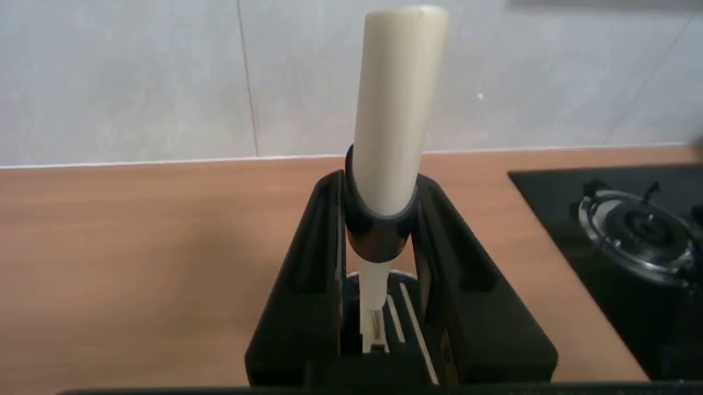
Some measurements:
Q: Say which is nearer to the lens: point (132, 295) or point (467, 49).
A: point (132, 295)
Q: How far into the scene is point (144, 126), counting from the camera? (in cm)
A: 59 cm
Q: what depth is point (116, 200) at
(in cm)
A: 55 cm
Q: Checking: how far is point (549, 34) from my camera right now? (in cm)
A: 60 cm
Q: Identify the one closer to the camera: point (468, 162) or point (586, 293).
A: point (586, 293)
